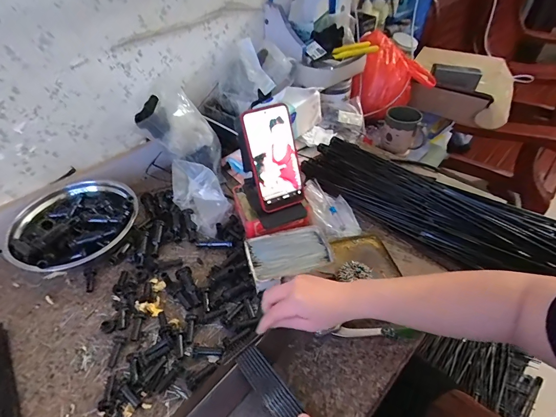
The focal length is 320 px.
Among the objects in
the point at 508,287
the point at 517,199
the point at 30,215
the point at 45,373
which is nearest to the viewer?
the point at 508,287

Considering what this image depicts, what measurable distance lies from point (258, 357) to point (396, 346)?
0.609 ft

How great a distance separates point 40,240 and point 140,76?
14.67 inches

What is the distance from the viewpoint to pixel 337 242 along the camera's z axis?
557 mm

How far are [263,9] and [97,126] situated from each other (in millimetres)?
494

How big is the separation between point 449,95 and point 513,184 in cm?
70.2

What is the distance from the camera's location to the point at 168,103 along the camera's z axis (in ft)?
1.914

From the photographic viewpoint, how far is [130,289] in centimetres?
48.2

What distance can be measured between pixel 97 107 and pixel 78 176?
0.507 ft

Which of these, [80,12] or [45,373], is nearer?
[45,373]

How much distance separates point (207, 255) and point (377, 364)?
12.06 inches

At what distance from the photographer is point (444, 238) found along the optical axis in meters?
0.524

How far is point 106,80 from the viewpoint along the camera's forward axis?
2.005 feet

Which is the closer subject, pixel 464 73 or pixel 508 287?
pixel 508 287

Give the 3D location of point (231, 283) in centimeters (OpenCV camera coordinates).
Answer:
(-7.3, 11.7, 49.9)

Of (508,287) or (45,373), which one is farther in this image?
(45,373)

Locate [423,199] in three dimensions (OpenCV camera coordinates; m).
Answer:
(0.266, -0.017, 0.579)

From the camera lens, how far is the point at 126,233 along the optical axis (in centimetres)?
54.4

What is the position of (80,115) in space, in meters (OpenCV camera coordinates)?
(-0.377, -0.177, 0.605)

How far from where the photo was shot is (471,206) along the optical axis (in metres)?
0.530

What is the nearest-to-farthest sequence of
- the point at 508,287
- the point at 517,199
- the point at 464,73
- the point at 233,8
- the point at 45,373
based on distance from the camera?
the point at 508,287
the point at 45,373
the point at 233,8
the point at 464,73
the point at 517,199

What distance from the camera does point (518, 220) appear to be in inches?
20.13

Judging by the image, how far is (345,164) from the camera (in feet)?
2.140
